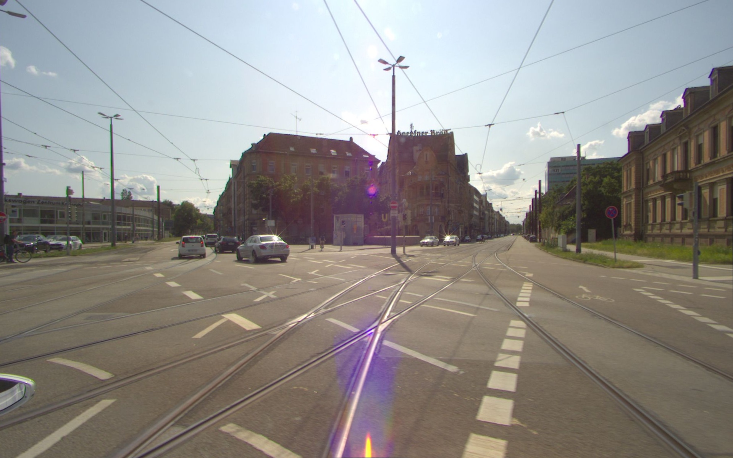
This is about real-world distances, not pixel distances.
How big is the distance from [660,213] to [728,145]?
14.0m

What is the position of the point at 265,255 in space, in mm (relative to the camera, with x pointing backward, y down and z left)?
(-19138, 935, 5172)

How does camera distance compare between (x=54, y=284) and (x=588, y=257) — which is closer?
(x=54, y=284)

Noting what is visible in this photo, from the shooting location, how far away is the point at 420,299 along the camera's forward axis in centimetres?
864

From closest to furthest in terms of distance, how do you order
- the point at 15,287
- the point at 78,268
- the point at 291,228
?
the point at 15,287 < the point at 78,268 < the point at 291,228

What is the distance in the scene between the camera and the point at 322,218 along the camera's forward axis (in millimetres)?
62001

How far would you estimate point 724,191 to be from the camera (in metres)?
26.9

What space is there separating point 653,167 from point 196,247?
151 feet

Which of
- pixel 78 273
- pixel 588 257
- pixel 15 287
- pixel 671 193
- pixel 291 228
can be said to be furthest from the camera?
pixel 291 228

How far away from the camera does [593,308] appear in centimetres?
765

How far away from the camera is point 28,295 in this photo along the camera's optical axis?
9298 mm

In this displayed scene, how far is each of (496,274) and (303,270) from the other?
24.8 feet

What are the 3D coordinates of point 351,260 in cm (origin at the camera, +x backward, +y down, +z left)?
(-2074, 132, 89)

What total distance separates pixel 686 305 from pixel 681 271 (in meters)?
9.63

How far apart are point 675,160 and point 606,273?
29543 mm

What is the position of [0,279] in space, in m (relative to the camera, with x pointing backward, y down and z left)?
(-12.56, 1.41, 12.26)

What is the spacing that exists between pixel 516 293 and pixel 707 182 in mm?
30538

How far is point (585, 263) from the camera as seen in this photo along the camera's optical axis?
69.4 ft

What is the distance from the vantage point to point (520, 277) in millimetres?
13005

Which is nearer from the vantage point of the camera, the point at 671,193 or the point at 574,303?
the point at 574,303

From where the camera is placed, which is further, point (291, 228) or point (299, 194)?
point (291, 228)

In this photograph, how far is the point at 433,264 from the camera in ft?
61.2

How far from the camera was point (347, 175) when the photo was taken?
72357 mm
